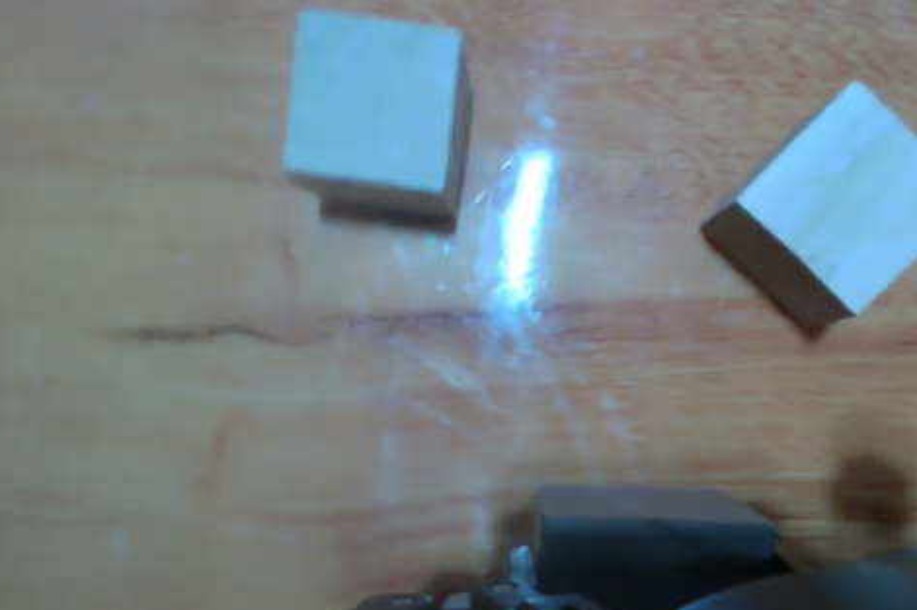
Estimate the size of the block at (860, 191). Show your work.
Actual size: about 6.5 cm
Endpoints: (763, 289), (916, 136)
Apparent size = sqrt((916 - 763)^2 + (289 - 136)^2) = 216 px
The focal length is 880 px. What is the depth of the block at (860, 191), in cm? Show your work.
Depth = focal length * actual size / apparent size = 880 * 6.5 / 216 = 26.5 cm
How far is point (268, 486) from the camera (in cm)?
31.0
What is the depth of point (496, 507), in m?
0.308
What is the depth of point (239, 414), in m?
0.311
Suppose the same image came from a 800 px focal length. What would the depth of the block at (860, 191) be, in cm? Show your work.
Depth = focal length * actual size / apparent size = 800 * 6.5 / 216 = 24.1 cm
